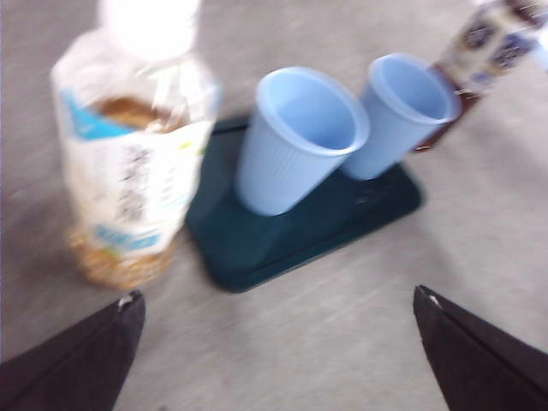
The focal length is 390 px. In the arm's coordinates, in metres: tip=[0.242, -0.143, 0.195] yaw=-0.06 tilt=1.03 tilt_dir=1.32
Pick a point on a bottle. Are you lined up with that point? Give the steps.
Bottle: pixel (501, 33)
Where the gripper would land, going straight down: (201, 405)
Gap right in the picture ≈ 0.219 m
Gap up in the picture ≈ 0.294 m
Picture right, in the arm's axes = (cos(yaw), sin(yaw)) = (cos(-0.06), sin(-0.06)) = (0.998, -0.060)
Picture up, in the arm's axes = (-sin(yaw), cos(yaw)) = (0.060, 0.998)
Move = gap right × picture right + gap up × picture up = 0.219 × (0.998, -0.060) + 0.294 × (0.060, 0.998) = (0.236, 0.280) m
New position = tip + move = (0.242, -0.143) + (0.236, 0.280) = (0.478, 0.137) m
Length of the move = √(0.236² + 0.280²) = 0.366 m
Lined up (within 0.02 m)? 0.366 ≥ 0.02, so no
